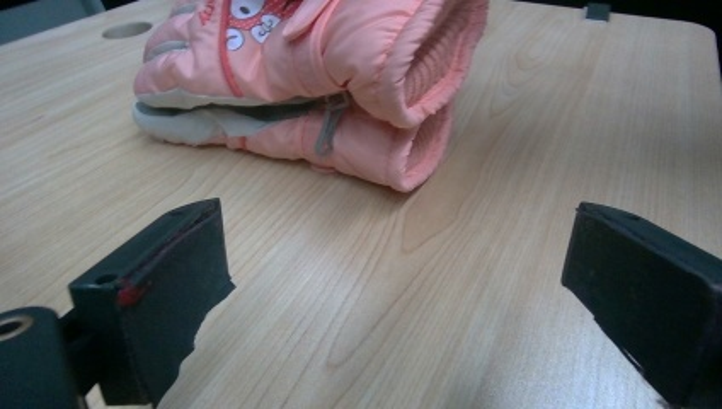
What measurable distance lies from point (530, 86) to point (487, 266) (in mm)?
176

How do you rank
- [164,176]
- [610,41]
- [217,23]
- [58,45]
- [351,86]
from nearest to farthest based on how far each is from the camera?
[351,86], [217,23], [164,176], [610,41], [58,45]

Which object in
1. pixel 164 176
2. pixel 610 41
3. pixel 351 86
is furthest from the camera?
pixel 610 41

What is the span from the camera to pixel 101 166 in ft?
0.72

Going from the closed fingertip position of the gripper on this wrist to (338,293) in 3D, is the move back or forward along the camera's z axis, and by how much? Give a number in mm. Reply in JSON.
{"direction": "forward", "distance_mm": 38}

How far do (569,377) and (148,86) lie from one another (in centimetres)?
23.7

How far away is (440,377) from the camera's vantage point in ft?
0.41

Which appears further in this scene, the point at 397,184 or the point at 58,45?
the point at 58,45

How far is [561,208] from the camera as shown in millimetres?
181

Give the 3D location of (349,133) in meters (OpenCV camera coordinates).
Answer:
(-0.005, -0.035, 0.181)

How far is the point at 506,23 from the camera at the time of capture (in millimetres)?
364

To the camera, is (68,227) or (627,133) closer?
(68,227)

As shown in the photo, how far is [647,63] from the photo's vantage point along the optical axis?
0.953 ft

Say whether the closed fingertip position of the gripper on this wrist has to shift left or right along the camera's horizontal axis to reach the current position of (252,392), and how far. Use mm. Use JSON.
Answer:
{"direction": "left", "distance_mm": 46}

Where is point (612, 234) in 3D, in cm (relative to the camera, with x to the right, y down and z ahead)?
(5.3, 0.6, 7.8)

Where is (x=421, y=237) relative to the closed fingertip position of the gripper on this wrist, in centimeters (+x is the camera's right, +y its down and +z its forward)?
(1.8, 0.8, 5.7)

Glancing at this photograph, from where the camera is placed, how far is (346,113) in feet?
0.60

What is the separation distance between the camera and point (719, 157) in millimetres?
204

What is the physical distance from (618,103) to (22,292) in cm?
35.1

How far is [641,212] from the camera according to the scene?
0.18 m

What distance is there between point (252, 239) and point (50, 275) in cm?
9.0

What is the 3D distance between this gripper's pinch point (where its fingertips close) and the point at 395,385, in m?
0.06

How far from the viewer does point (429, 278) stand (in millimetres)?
155

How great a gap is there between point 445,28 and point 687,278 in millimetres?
136

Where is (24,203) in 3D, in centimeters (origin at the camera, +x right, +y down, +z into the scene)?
(-18.2, -0.1, 19.9)

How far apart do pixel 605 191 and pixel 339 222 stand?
5.39 inches
